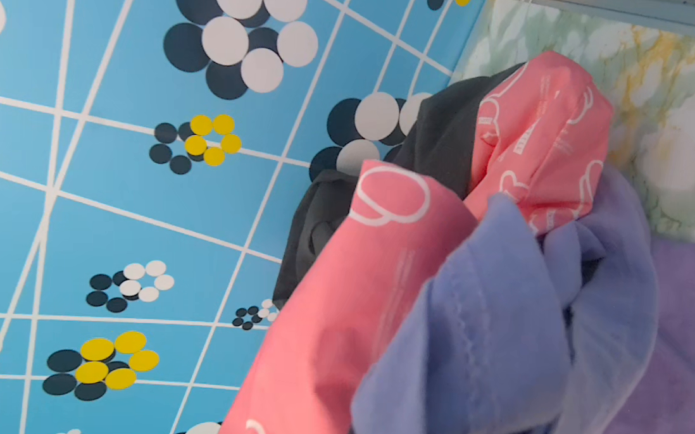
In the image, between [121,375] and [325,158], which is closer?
[325,158]

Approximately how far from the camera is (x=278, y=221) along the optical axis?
0.52m

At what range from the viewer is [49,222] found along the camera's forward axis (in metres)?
0.43

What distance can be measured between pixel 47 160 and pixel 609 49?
0.49 meters

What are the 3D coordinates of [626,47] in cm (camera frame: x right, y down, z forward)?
(20.5, -11.7, 29.5)

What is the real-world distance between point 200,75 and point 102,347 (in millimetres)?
329

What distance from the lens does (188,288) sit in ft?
1.72

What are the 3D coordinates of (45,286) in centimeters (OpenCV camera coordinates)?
(-31.2, 6.6, 46.2)

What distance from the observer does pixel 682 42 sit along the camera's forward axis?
0.26 meters

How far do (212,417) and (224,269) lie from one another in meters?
0.25

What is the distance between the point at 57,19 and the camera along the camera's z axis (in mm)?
351

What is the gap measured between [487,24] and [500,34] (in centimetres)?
2.5

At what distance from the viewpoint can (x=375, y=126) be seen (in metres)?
0.50

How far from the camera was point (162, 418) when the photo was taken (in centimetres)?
61.0

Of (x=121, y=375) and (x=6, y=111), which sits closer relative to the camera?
(x=6, y=111)

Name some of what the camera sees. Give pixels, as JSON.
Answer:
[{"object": "cloth", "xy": [505, 340]}]

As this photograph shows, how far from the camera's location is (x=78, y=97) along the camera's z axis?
15.12 inches

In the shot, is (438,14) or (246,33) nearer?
(246,33)
